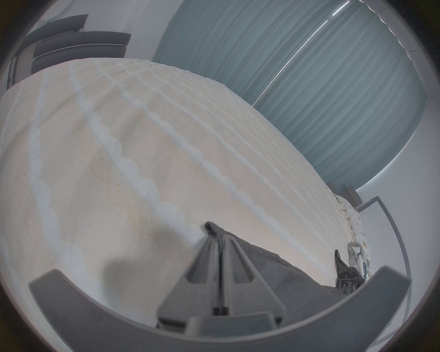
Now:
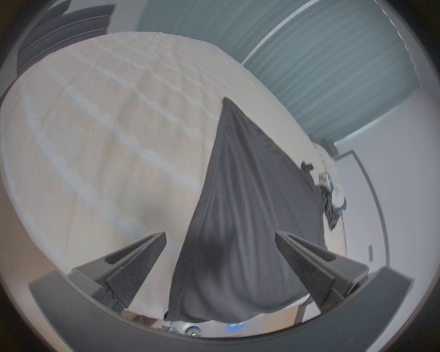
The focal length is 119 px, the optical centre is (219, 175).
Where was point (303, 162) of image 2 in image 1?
[336, 254]
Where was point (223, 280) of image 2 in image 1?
out of view
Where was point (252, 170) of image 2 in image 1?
out of view
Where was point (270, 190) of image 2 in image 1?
out of view
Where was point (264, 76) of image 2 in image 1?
[278, 118]
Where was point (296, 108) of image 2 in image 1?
[314, 154]
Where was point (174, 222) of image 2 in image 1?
out of view
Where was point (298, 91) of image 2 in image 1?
[315, 134]
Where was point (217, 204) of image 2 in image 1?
out of view
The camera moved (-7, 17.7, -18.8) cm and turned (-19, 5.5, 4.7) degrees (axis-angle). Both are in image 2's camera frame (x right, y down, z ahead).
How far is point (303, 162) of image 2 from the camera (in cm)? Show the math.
Match in image 1: (336, 254)
Lens distortion: too large to triangulate
Depth by eye ≈ 49.2 cm
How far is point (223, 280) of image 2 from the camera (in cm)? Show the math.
Match in image 1: out of view, so can't triangulate
Depth by eye ≈ 11.3 cm
